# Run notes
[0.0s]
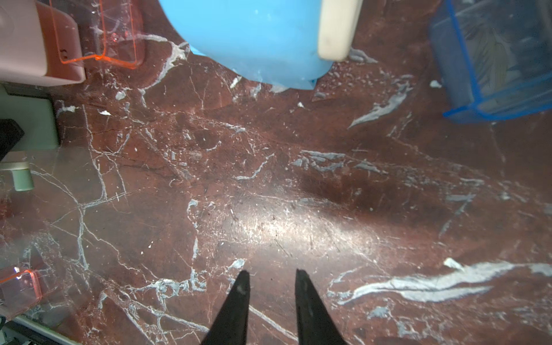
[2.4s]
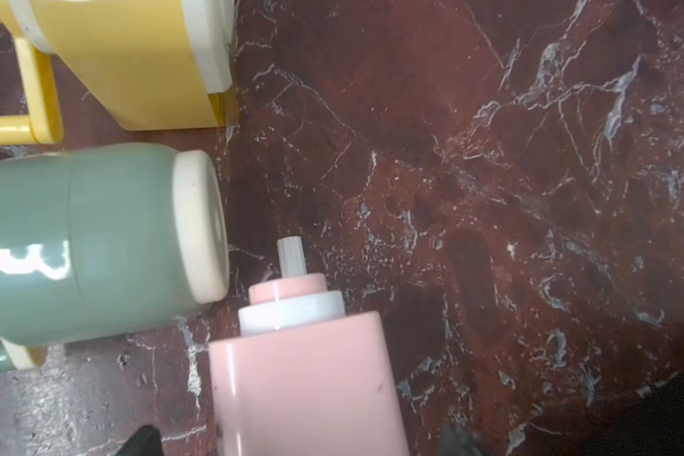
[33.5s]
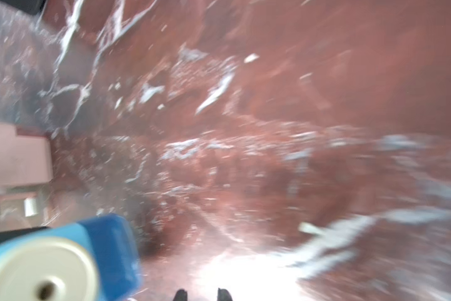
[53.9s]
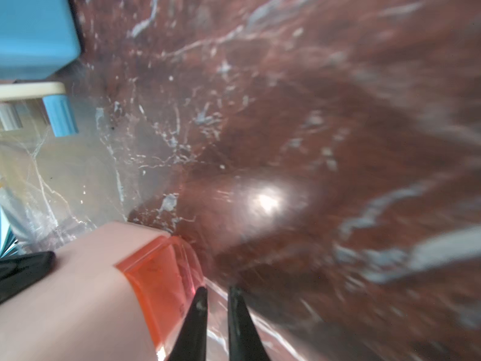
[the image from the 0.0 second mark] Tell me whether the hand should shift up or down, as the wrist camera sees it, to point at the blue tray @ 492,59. up
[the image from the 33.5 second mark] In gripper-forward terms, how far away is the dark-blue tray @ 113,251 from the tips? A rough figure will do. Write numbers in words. four centimetres
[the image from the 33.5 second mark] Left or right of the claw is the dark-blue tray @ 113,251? left
